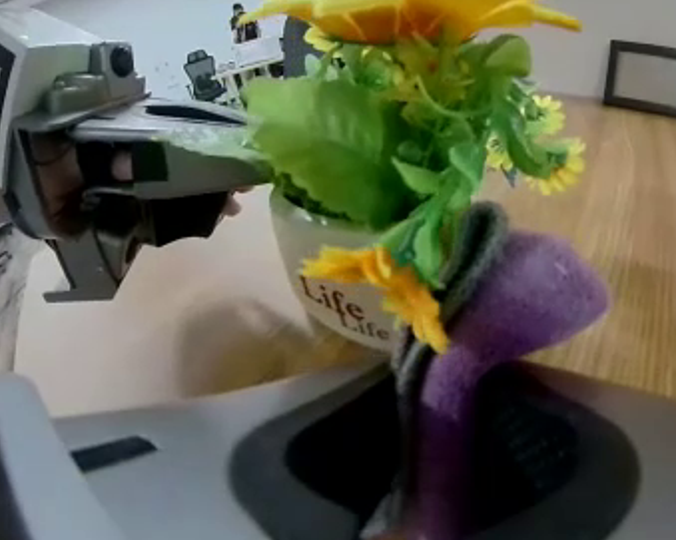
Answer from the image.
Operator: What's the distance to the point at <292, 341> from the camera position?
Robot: 18.6 centimeters
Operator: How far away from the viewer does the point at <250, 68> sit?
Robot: 270.9 centimeters
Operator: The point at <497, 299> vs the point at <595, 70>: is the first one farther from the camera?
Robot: nope
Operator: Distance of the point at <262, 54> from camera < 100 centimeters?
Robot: nope
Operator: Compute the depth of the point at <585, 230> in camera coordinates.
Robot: 16.2 centimeters
